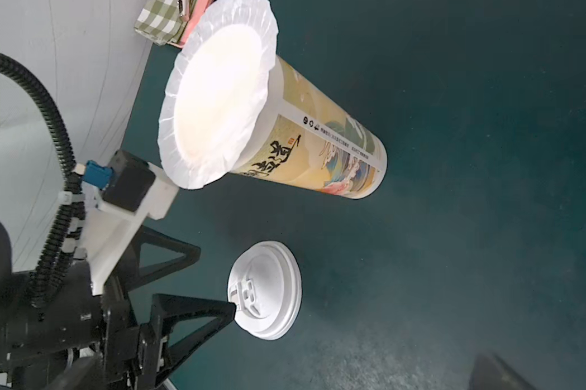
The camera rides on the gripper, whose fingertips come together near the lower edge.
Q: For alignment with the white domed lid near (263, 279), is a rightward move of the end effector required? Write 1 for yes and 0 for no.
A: 0
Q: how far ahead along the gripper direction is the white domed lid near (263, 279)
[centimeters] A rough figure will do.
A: 23 centimeters
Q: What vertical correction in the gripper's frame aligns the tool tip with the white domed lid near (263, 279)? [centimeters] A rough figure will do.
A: 17 centimeters down
